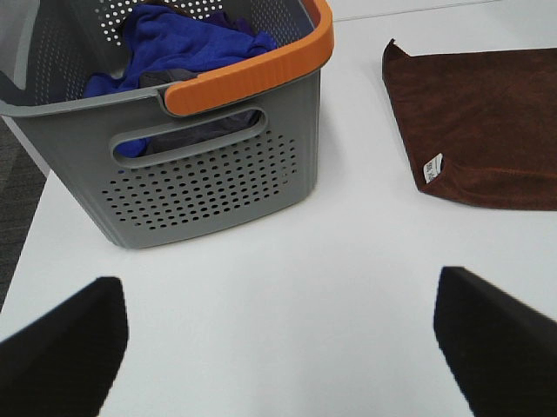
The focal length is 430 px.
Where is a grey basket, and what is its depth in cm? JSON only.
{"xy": [221, 182], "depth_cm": 38.3}
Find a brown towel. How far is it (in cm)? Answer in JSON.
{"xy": [480, 109], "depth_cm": 53.1}
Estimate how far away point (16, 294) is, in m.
0.42
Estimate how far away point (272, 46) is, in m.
0.53
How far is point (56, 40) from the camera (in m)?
0.50
